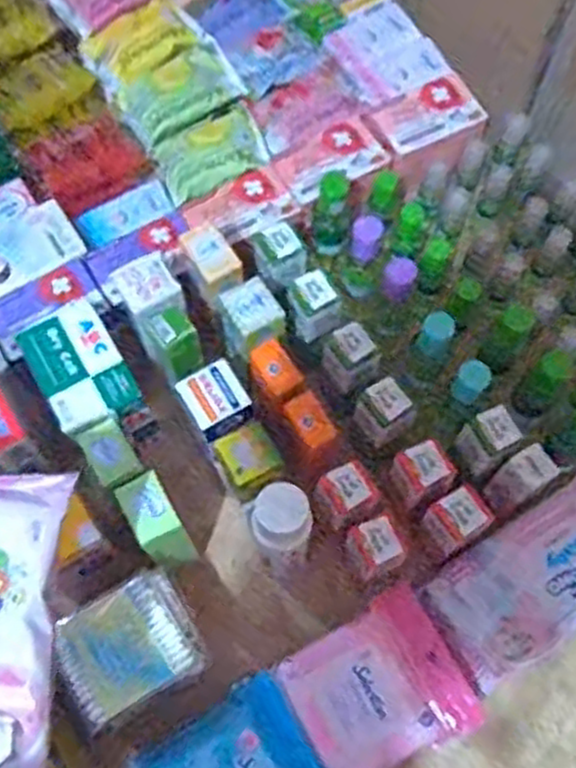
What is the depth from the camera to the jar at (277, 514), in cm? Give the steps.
Edges: (281, 481), (282, 557)
Real span across the view ≈ 4.9 cm
Span in the image = √((282 - 281)² + (557 - 481)²) = 76 px
Focal length ≈ 760 px
Depth = focal length × real span / span in the image = 760 × 4.9 / 76 = 49.0 cm
